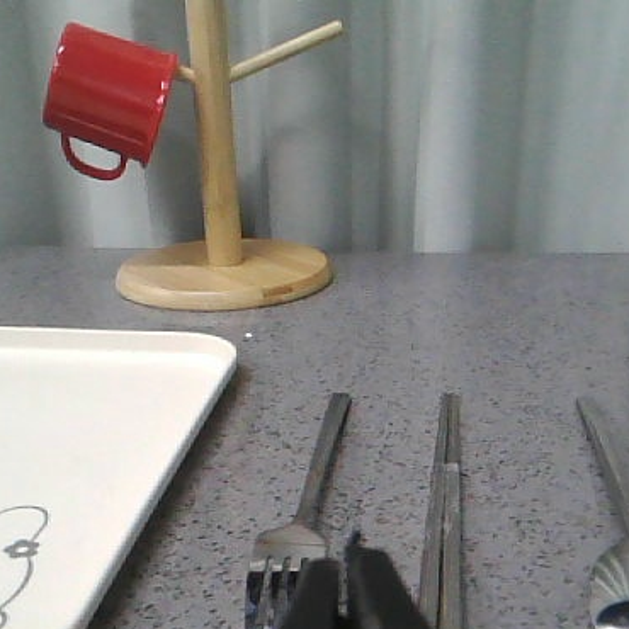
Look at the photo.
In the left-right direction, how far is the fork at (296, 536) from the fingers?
Left by 16 mm.
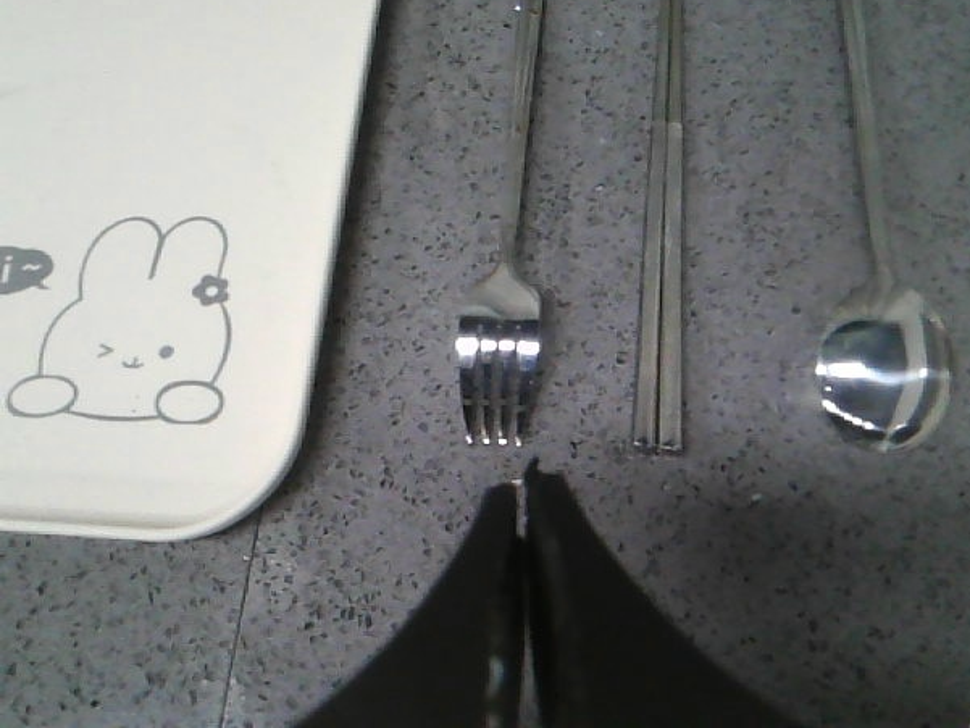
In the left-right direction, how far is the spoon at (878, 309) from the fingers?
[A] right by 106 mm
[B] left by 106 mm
[A] right by 106 mm
